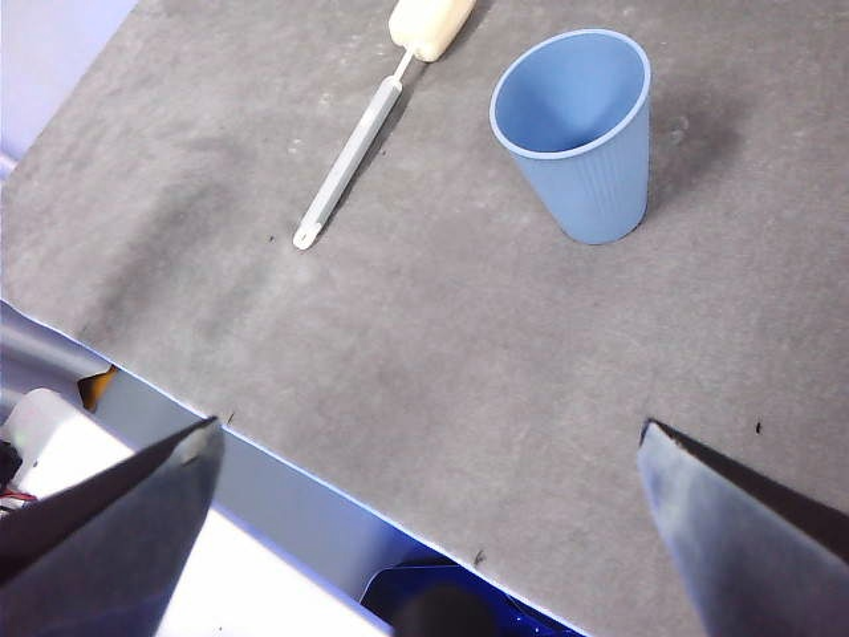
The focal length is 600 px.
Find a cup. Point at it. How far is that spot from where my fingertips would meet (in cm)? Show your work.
Where the fingertips would meet: at (434, 432), depth ≈ 13.4 cm
Cup: at (571, 102), depth ≈ 35.9 cm
Ahead = object depth - fingertip depth = 35.9 - 13.4 = 22.5 cm
Right of the fingertips ≈ 8.1 cm
Down from the fingertips ≈ -15.4 cm
Distance = √(ahead² + right² + down²) = √(22.5² + 8.1² + (-15.4)²) = 28.4 cm
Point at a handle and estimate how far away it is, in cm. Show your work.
Pixel: (388, 93)
Opposite edges: (298, 247), (396, 77)
Apparent size = √((396 - 298)² + (247 - 77)²) = 196 px
Physical size ≈ 17.0 cm
Distance from the camera = focal length × physical size / apparent size = 600 × 17.0 / 196 = 52.0 cm
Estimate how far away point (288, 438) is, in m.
0.423
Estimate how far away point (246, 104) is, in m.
0.617
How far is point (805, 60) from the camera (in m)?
0.378
